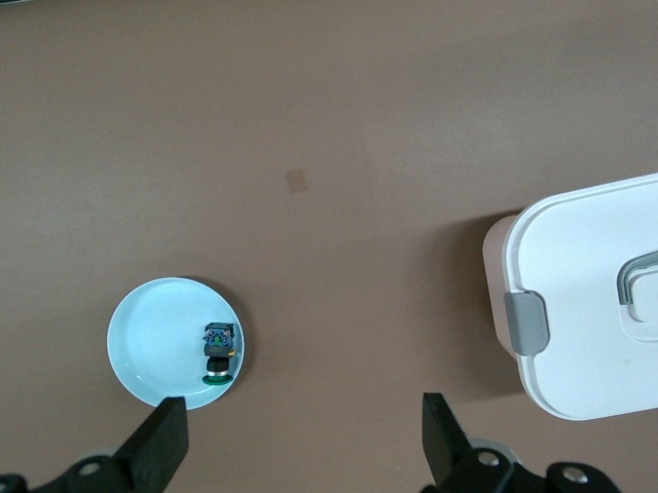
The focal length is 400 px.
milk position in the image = no milk in this image
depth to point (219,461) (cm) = 57
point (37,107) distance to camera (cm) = 52
